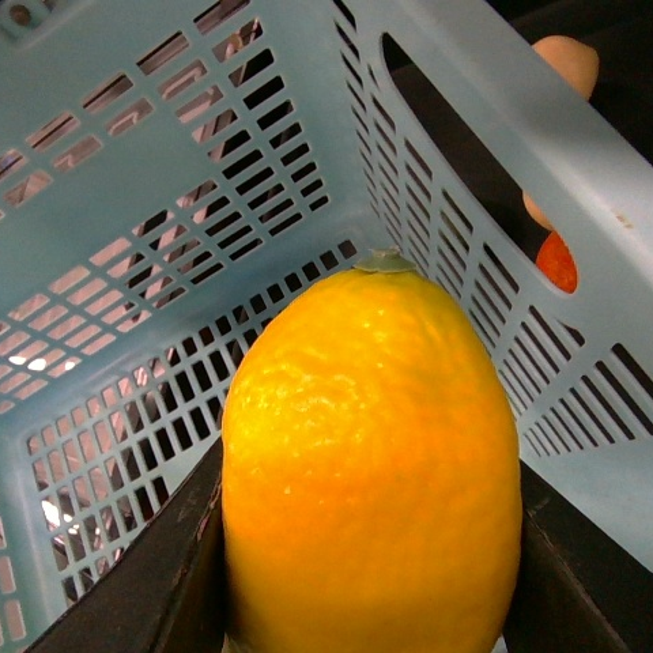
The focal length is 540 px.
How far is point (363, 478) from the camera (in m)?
0.07
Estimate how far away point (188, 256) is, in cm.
32.3
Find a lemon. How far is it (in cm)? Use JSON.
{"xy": [372, 504], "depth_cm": 6.7}
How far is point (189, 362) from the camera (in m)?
0.35
